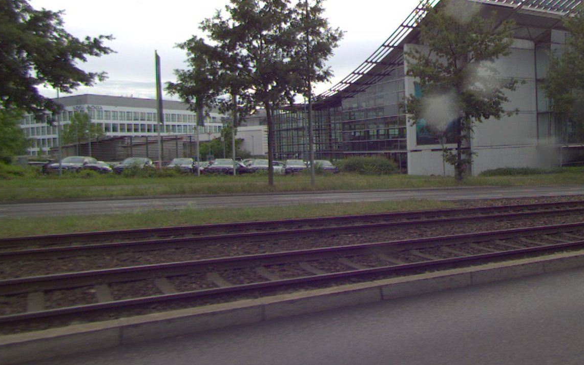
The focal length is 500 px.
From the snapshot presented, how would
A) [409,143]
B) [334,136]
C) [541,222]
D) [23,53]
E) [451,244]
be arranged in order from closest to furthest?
[451,244], [541,222], [23,53], [409,143], [334,136]

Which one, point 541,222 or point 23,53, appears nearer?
point 541,222

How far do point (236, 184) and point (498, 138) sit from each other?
37.0m

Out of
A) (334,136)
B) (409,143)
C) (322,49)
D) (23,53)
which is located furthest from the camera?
(334,136)

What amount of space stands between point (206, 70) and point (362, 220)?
1339 cm

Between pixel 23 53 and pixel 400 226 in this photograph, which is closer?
pixel 400 226

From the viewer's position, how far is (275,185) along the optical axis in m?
25.0

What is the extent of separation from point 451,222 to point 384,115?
45.2 meters

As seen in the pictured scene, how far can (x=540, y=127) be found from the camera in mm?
55346

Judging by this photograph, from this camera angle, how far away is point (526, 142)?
178 feet

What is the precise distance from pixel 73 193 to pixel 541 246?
61.3 feet

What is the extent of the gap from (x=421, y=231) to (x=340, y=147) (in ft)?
176

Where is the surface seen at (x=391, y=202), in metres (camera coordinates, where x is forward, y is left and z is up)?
(13.87, -2.79, -0.54)

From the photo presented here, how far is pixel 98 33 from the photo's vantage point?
21806 millimetres

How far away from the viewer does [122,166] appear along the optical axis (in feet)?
107

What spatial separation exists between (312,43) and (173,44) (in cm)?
696

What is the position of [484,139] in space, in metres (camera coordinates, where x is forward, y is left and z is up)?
(51.46, -20.38, 4.33)

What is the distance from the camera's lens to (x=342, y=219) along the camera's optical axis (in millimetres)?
11762

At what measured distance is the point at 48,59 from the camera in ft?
69.7

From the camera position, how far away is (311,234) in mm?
9436

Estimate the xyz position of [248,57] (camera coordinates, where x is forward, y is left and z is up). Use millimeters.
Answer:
(24570, 2101, 5867)

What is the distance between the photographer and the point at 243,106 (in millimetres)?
26494

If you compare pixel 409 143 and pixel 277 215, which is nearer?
pixel 277 215
